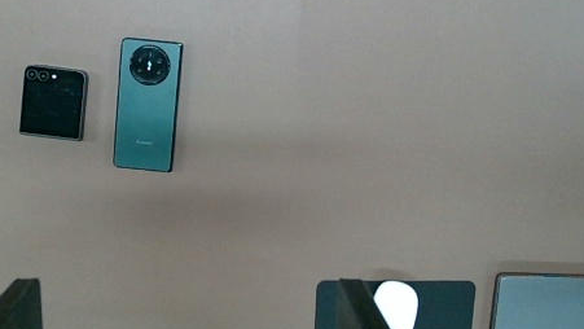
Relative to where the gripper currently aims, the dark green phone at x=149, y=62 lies 74 millimetres left and 70 millimetres up.
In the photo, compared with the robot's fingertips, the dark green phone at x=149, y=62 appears higher.
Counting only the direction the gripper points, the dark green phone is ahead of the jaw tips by 426 millimetres.
